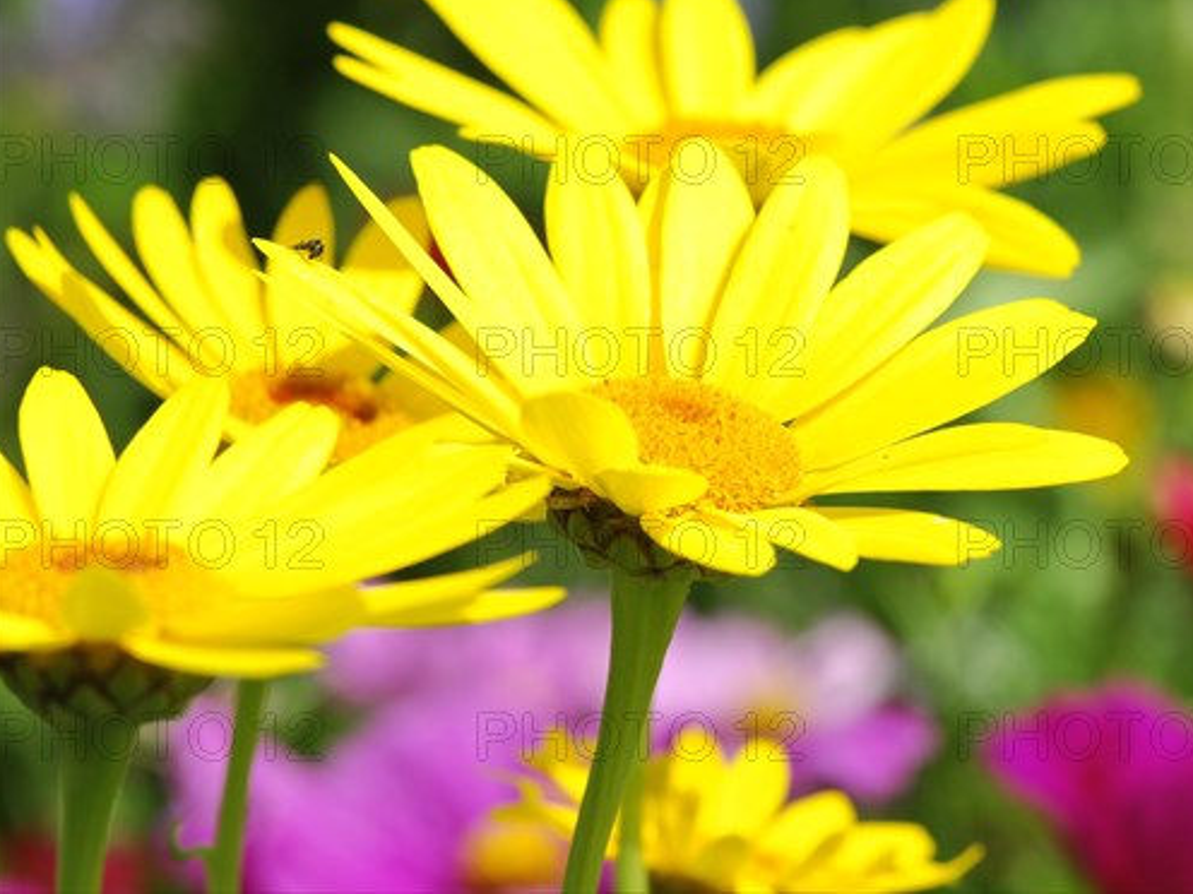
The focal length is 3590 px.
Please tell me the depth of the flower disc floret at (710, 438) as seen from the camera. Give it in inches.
9.9 in.
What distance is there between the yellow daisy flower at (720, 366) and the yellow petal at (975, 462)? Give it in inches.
1.2 in.
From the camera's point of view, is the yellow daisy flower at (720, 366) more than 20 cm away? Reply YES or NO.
YES.
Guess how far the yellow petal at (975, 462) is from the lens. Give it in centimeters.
24.5 cm.
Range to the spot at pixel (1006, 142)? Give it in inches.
12.1 in.
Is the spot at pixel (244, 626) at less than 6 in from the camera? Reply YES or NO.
NO.
